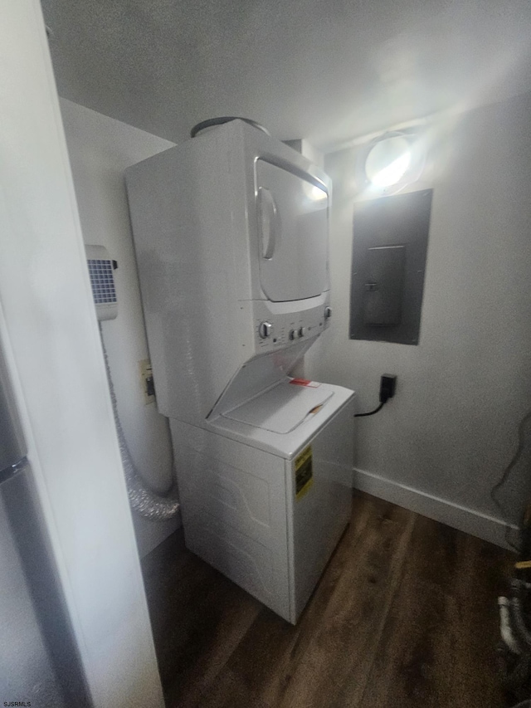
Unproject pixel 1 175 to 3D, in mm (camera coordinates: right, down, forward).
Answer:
(-451, -305, 482)

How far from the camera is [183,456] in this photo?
58.8 inches

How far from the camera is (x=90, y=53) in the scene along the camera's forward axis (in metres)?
0.93

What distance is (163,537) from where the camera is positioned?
1.78 m

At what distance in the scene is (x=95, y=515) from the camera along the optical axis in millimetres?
661

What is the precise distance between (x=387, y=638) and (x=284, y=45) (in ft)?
7.85

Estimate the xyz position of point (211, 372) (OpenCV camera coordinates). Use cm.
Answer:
(-23, 8, 121)

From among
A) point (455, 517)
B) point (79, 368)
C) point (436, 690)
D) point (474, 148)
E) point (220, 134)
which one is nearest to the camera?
point (79, 368)

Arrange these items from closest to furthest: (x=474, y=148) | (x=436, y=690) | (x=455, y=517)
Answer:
(x=436, y=690) < (x=474, y=148) < (x=455, y=517)

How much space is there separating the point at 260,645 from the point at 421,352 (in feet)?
5.58

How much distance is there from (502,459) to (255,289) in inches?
66.7

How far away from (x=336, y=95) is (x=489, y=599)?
2.49 metres

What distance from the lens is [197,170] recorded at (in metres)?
1.02

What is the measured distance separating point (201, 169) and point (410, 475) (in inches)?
83.2

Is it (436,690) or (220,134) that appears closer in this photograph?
(220,134)

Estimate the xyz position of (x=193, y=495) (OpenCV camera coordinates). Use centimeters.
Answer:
(-38, 76, 151)

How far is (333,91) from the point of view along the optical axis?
1212 millimetres

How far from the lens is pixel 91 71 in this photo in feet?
3.31

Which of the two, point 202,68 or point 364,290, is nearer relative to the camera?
point 202,68

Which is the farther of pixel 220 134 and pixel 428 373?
pixel 428 373

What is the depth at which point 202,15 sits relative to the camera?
0.82 metres

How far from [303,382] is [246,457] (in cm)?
68

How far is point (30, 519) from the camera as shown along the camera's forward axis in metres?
0.56
